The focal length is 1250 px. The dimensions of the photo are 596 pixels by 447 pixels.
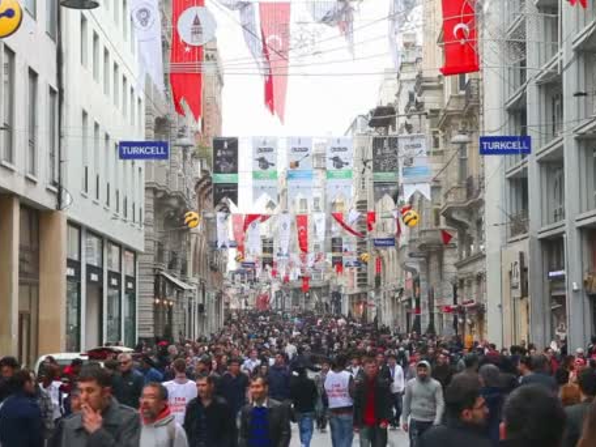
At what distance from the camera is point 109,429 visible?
8021mm

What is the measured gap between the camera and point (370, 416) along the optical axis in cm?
1667

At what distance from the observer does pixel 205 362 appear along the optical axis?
1524 cm

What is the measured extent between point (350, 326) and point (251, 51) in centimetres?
5178

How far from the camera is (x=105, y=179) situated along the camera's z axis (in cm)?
3868

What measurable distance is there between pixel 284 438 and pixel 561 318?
26.1 metres

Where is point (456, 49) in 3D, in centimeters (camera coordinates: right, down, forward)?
(325, -358, 2563)

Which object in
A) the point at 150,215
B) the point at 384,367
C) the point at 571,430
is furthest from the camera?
the point at 150,215

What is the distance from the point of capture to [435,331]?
65.1 m

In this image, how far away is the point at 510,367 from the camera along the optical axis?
17777 millimetres

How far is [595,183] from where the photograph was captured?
3372cm

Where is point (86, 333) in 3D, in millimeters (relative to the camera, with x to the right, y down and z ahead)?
(-6380, 3339, 37550)

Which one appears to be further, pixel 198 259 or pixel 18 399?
pixel 198 259

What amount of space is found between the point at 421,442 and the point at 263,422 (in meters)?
5.68

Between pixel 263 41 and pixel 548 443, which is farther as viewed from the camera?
pixel 263 41

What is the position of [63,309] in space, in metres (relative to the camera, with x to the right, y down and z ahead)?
(-5.93, 2.16, 31.39)

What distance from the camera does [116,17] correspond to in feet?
137

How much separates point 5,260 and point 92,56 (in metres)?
11.5

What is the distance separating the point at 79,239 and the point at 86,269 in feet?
5.65

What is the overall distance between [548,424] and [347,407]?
12.0 meters

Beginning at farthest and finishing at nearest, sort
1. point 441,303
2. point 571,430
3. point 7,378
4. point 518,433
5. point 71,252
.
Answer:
point 441,303 → point 71,252 → point 7,378 → point 571,430 → point 518,433

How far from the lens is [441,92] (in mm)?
60144

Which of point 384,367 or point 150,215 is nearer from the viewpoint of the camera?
point 384,367
